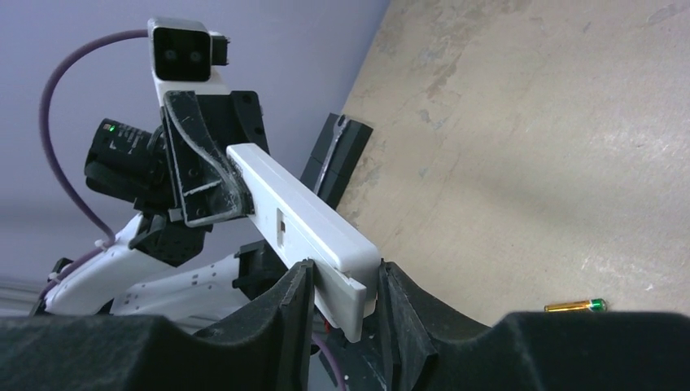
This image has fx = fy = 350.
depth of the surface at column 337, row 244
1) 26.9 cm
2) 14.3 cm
2
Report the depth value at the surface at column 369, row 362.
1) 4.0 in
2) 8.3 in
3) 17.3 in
3
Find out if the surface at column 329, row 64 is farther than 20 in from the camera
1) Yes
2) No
1
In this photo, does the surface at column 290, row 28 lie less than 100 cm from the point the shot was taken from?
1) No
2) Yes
2
